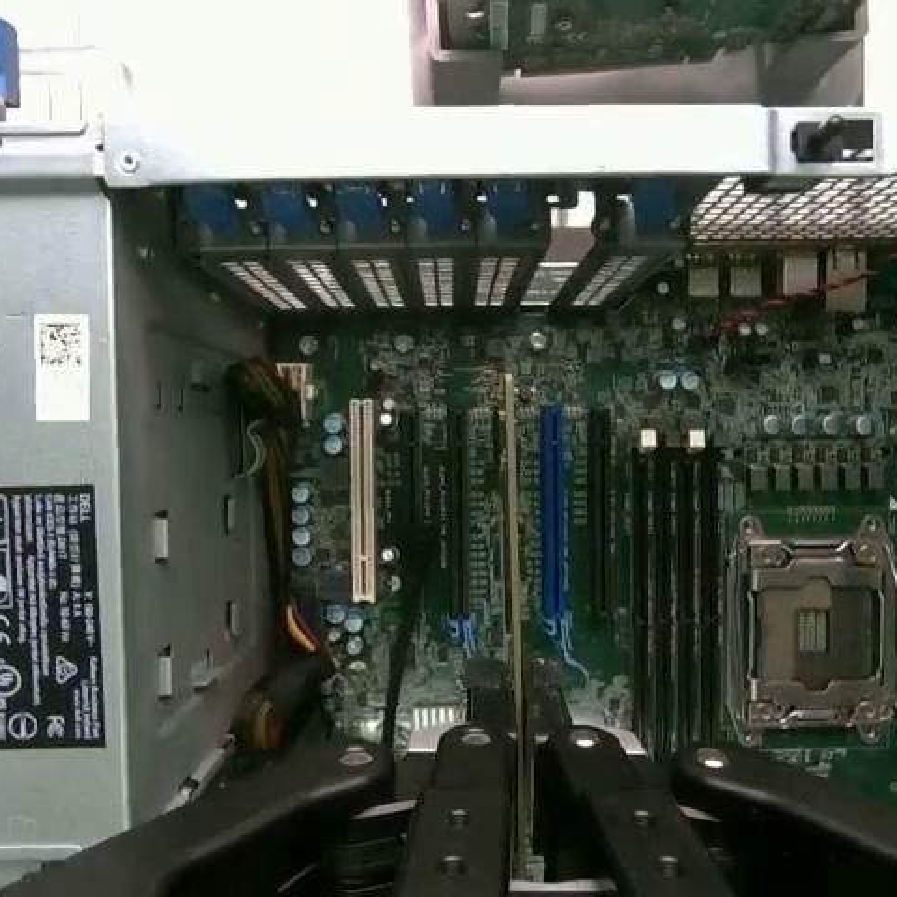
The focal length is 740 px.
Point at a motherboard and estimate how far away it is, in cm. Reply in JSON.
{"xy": [757, 484], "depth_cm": 32.0}
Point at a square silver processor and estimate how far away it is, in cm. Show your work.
Pixel: (811, 602)
Opposite edges: (813, 541), (813, 727)
Apparent size = 727 - 541 = 186 px
True size ≈ 8.3 cm
Depth = focal length · true size / apparent size = 740 · 8.3 / 186 = 33.0 cm
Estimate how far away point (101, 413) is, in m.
0.178
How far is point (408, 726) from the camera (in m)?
0.324
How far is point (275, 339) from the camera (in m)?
0.324
